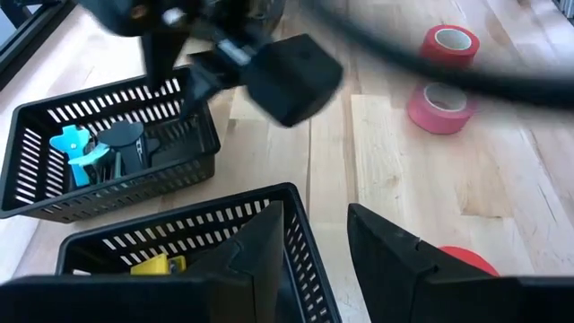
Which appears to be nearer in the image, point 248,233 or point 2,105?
point 248,233

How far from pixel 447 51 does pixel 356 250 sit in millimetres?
335

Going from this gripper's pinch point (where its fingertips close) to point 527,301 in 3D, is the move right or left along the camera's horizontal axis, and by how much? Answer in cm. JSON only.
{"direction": "right", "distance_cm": 1.9}

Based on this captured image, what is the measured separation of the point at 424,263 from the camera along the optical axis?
62 millimetres

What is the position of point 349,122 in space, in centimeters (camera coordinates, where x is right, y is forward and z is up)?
(6.3, 30.7, 4.5)

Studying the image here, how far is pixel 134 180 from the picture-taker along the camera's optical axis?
0.733ft

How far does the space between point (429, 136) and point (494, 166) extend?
65mm

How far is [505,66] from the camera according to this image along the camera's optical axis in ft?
1.161

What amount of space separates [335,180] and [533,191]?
0.179 m

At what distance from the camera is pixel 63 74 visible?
1.155 ft

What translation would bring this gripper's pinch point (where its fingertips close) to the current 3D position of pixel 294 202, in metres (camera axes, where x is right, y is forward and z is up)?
(-0.007, 0.091, -0.007)

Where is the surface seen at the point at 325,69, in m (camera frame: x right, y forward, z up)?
(0.020, 0.162, 0.053)

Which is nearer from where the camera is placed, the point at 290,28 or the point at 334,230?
the point at 334,230

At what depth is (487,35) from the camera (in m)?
0.390

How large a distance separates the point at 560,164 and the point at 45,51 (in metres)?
0.606

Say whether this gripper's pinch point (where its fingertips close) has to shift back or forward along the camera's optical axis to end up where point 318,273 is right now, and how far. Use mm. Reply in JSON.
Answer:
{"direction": "forward", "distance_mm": 65}

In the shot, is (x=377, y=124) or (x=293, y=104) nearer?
(x=293, y=104)

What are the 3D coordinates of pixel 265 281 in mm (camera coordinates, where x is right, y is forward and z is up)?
(-6, 71, -29)

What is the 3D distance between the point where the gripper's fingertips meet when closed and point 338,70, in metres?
0.100

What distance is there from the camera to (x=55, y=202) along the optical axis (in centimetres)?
20.7

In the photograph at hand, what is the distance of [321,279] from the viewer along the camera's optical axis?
0.172 m

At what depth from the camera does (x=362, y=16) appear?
0.415 metres

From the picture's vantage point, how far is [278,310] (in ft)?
0.680

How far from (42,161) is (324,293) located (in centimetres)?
25.7

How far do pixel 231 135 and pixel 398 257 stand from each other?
253mm

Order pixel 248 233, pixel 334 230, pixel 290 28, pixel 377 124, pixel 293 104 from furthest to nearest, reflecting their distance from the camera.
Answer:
pixel 290 28
pixel 377 124
pixel 334 230
pixel 293 104
pixel 248 233

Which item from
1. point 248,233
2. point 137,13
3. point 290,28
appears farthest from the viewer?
point 290,28
